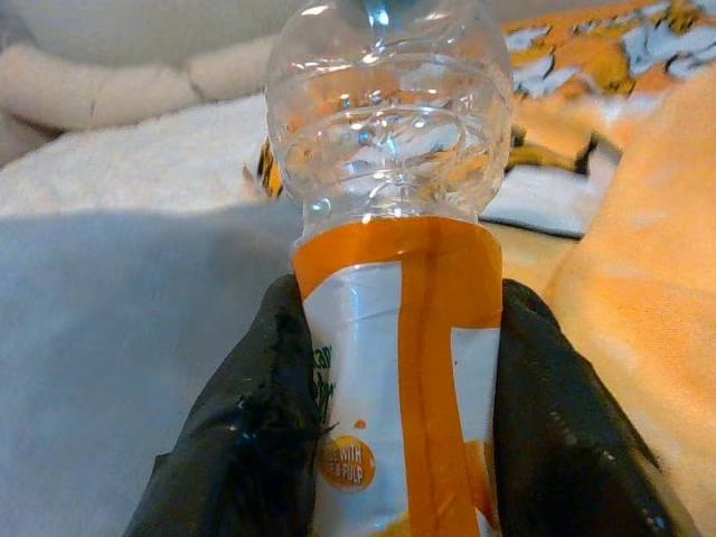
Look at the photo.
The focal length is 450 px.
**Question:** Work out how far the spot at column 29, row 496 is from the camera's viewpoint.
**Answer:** 11.8 centimetres

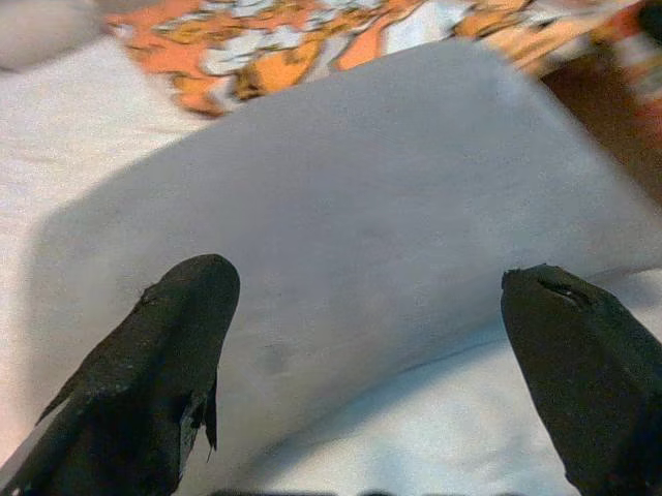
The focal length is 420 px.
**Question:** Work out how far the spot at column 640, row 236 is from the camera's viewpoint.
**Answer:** 25.0 centimetres

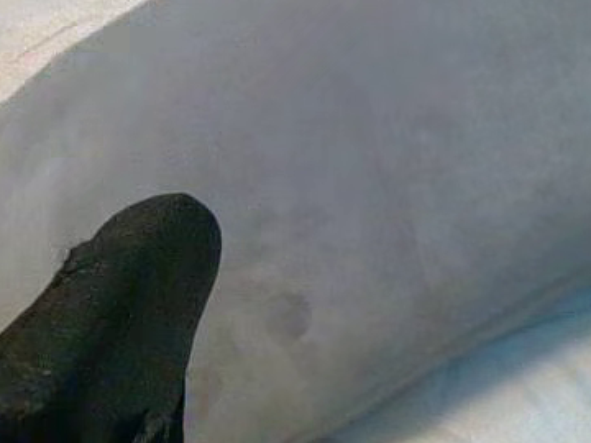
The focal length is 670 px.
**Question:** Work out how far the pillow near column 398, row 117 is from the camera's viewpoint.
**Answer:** 22.3 centimetres

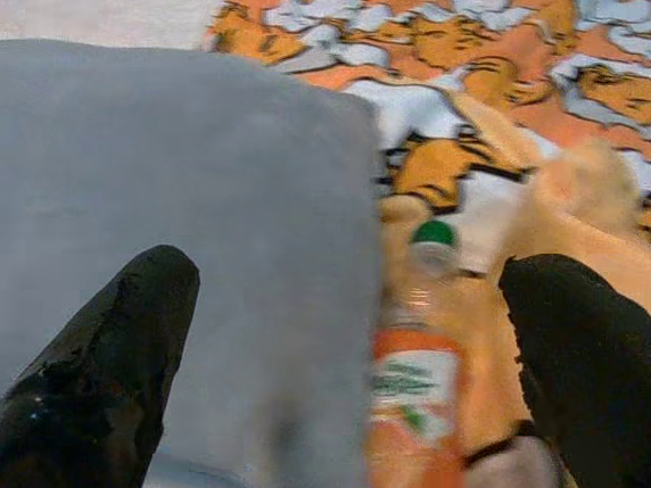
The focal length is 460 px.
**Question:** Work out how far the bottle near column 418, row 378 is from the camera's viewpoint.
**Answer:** 20.4 centimetres

